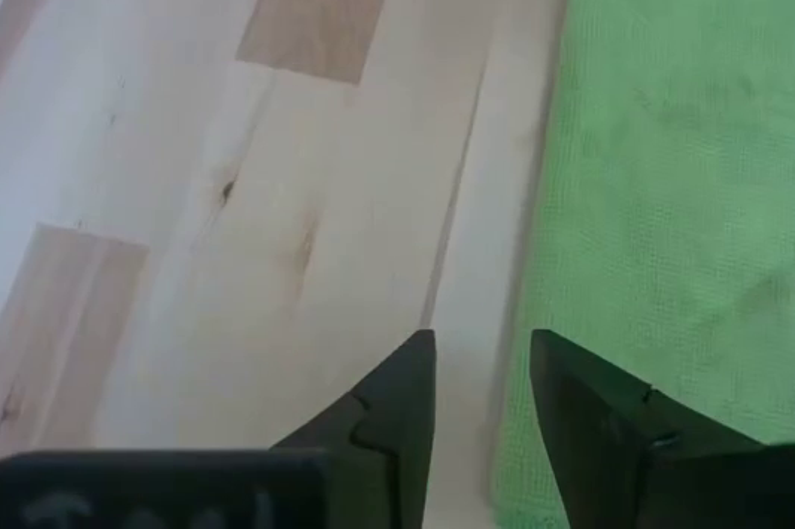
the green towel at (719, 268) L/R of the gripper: right
